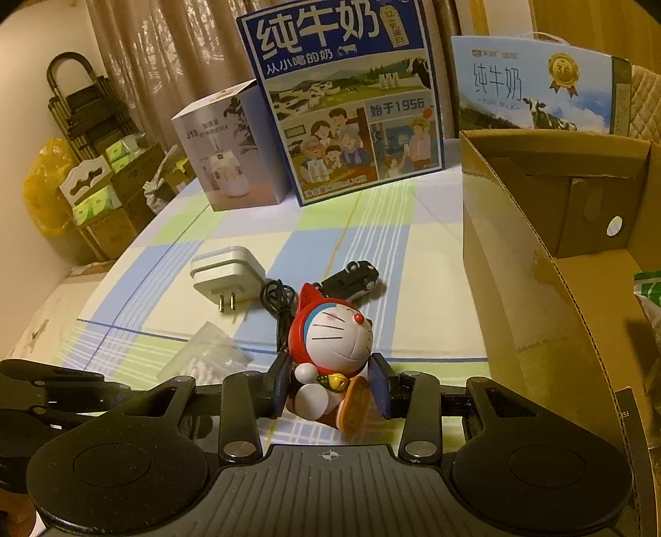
how far the surface at [318, 95] from the surface at [568, 223]
Answer in a sentence.
The distance is about 30.5 centimeters.
How far does the camera sit from the surface at [568, 223]? Tell me briefly.
Somewhere near 21.4 centimeters.
When you look at this photo, can you tell me which of the two, the surface at [318, 95] or the surface at [495, 395], is positioned farther away from the camera that took it? Answer in a sentence.
The surface at [318, 95] is the farther one.
The surface at [131, 212] and the surface at [416, 248]: distance? Tell me briefly.
Roughly 109.1 centimeters.
I need to know which of the surface at [515, 188] and the surface at [512, 277] is farther from the camera. Answer in a sentence.
The surface at [515, 188] is the more distant one.
